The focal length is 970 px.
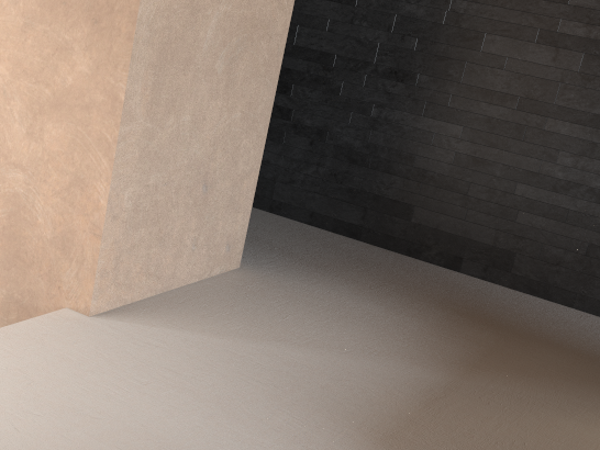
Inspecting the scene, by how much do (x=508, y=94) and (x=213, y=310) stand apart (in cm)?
262

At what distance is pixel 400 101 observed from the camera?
6685mm

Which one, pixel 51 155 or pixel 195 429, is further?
pixel 51 155

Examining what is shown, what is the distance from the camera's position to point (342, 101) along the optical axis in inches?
270

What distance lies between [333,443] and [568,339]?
2.43 metres

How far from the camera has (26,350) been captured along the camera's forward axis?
393cm

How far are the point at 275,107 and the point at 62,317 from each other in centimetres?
313

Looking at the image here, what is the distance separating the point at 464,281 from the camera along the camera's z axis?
21.2 ft

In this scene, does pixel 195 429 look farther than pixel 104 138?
No

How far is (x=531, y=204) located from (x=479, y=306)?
86 centimetres

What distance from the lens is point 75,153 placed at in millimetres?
4355

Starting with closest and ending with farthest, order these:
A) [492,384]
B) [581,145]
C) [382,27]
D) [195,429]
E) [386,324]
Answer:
[195,429] → [492,384] → [386,324] → [581,145] → [382,27]

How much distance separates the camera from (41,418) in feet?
11.2

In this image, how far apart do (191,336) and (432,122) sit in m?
2.80

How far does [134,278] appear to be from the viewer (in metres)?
4.70

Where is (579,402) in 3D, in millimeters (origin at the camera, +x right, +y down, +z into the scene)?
(1332, 851, 4768)

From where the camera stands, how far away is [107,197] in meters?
4.31

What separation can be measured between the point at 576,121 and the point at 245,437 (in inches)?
139

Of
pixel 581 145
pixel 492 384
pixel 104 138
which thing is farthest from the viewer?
pixel 581 145

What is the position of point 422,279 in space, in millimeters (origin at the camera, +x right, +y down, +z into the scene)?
(778, 350, 6314)

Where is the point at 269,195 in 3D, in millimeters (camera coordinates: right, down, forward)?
(-225, -213, 7184)

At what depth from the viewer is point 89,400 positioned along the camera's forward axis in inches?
143
